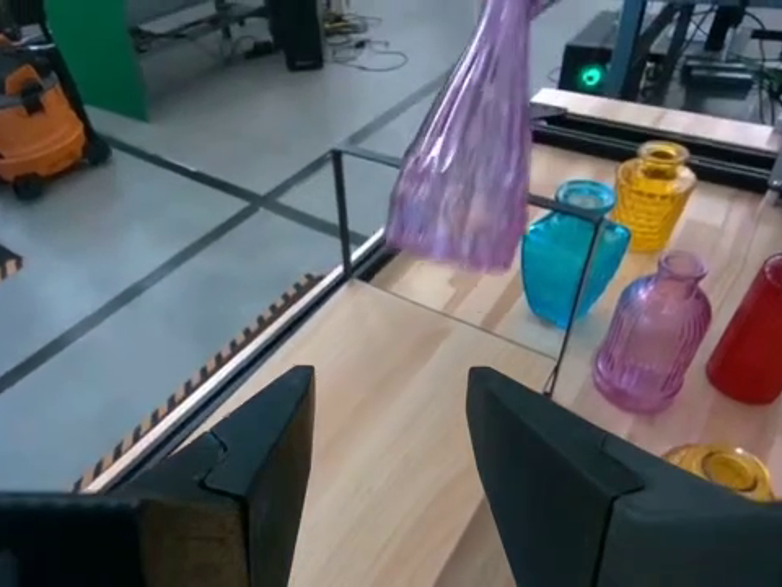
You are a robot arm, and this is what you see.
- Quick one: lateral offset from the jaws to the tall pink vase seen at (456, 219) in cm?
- Probably 4.4 cm to the right.
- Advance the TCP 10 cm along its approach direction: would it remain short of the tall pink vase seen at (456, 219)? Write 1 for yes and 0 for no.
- 1
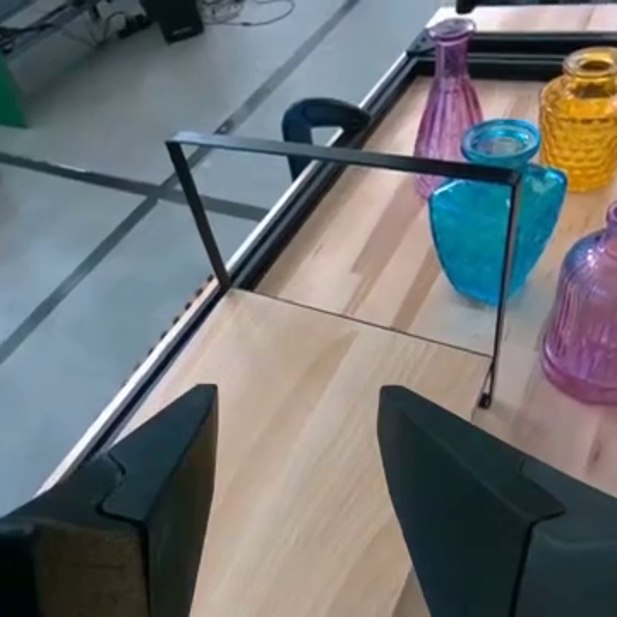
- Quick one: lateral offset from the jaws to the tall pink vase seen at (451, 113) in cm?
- Probably 14.7 cm to the right.
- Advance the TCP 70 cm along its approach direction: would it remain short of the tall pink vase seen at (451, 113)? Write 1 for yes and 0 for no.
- 0
